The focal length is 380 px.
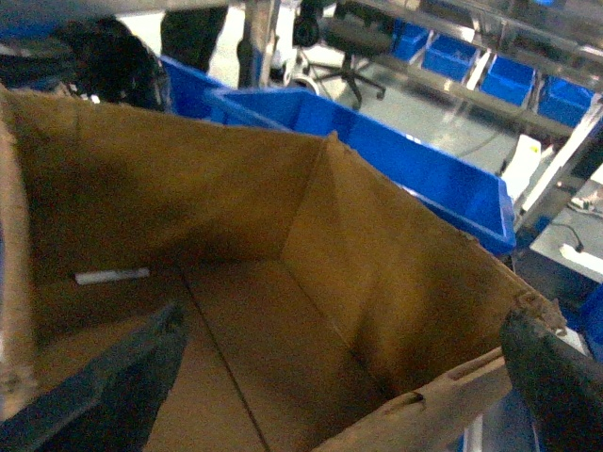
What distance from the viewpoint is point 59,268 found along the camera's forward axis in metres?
0.364

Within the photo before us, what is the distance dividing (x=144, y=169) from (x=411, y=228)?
266mm

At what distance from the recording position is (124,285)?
39.7 centimetres

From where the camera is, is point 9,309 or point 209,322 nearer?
point 9,309

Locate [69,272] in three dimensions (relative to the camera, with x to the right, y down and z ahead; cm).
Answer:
(-23.8, 4.0, 37.4)

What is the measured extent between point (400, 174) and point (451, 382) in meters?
0.680

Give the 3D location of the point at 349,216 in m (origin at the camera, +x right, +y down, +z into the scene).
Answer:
(0.048, -0.020, 0.444)

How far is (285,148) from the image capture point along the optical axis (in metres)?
0.436

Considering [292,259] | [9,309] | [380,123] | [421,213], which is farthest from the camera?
[380,123]

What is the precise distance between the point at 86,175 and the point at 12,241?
0.163 metres

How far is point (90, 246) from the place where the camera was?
0.371m

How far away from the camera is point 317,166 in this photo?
472mm

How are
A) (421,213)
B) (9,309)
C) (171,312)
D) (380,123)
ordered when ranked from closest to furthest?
(171,312) → (9,309) → (421,213) → (380,123)

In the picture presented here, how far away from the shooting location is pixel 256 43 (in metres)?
0.835

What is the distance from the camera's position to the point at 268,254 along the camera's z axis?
1.703 ft

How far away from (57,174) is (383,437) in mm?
313

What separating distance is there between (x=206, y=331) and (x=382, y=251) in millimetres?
206

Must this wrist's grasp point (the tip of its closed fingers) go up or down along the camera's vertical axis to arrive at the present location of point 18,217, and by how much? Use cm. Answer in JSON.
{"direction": "up", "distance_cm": 3.1}

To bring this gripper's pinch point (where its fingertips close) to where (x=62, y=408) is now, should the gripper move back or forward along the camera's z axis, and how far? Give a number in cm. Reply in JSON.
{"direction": "back", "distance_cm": 3.8}

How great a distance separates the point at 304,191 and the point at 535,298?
28.8 cm

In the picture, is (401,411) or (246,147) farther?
(246,147)

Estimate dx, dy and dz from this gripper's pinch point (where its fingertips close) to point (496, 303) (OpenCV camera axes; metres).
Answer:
(0.154, 0.038, 0.223)

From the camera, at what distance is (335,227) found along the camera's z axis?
460 mm

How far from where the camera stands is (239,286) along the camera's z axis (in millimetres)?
463

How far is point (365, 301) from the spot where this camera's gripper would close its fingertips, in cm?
34.3

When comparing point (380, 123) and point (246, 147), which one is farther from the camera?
point (380, 123)

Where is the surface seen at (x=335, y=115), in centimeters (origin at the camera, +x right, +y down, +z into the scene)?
(6.3, -27.0, 86.1)
